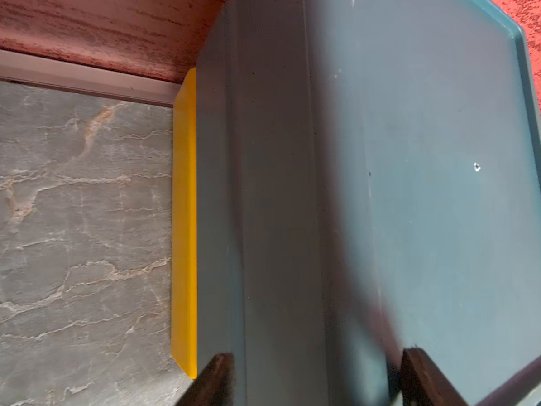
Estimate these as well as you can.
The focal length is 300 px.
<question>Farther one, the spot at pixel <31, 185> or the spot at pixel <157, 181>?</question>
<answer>The spot at pixel <157, 181>.</answer>
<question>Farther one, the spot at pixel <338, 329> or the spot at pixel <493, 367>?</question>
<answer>The spot at pixel <493, 367>.</answer>
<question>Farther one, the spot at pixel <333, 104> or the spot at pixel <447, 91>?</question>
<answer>The spot at pixel <447, 91>.</answer>
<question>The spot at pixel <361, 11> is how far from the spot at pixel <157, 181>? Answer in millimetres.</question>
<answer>229 mm.</answer>
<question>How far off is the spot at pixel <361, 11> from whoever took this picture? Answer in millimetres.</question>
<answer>102 mm.</answer>
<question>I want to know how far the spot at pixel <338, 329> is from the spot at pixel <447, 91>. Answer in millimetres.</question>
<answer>111 mm.</answer>
